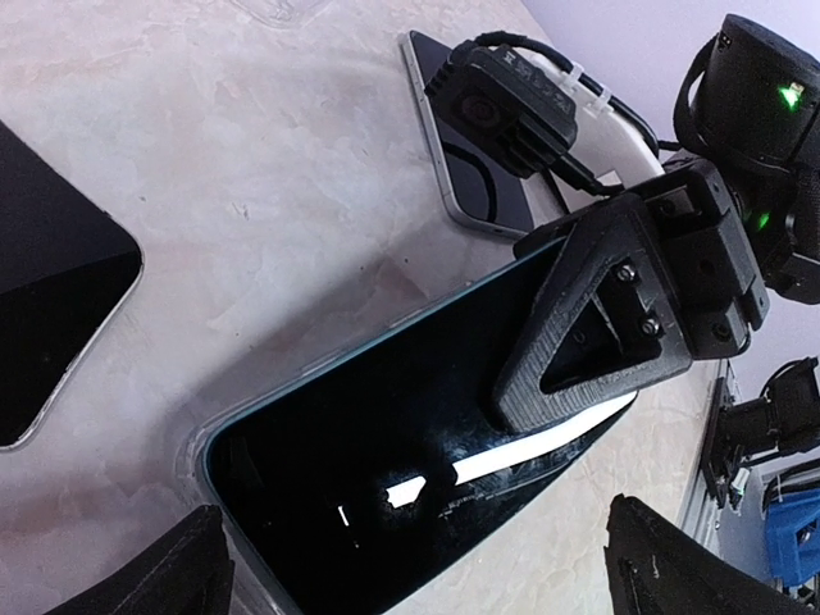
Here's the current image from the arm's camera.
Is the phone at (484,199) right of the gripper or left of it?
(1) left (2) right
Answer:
2
